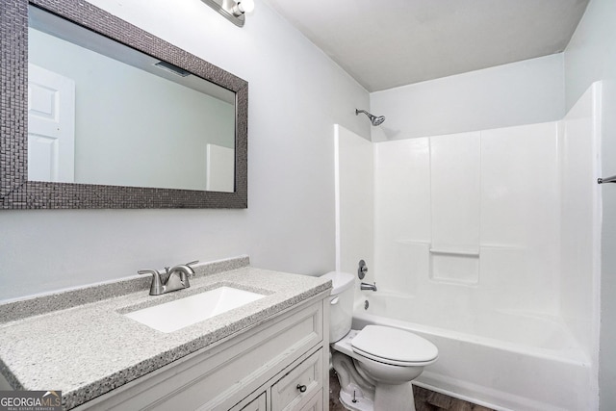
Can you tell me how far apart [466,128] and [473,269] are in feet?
4.11

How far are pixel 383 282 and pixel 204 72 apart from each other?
239cm

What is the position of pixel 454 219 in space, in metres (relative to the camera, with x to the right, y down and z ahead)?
(1.31, 0.13, 2.59)

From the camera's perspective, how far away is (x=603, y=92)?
152 cm

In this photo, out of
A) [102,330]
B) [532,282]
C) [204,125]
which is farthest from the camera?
[532,282]

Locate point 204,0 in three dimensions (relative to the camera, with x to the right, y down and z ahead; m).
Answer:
(-0.46, -0.91, 1.30)

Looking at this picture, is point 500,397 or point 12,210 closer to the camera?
point 12,210

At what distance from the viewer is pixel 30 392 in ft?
1.59

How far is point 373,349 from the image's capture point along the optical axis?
162 cm

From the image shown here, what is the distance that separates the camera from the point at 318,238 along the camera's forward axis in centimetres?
209

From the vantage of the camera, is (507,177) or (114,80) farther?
(507,177)

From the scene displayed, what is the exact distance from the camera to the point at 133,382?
56cm

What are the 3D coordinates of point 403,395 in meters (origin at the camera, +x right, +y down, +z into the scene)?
(0.54, 1.07, 1.64)

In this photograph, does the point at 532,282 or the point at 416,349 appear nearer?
the point at 416,349

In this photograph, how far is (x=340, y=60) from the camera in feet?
7.64

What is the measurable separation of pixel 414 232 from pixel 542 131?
1.28 metres

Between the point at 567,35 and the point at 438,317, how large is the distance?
232cm

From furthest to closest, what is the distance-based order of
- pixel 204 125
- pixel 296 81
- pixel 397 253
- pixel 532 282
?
pixel 397 253 > pixel 532 282 > pixel 296 81 > pixel 204 125

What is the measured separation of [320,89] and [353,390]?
2.07 meters

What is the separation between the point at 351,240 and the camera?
251 centimetres

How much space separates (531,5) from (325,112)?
135cm

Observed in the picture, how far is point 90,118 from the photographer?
3.12ft

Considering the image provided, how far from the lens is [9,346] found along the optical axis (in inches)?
25.0
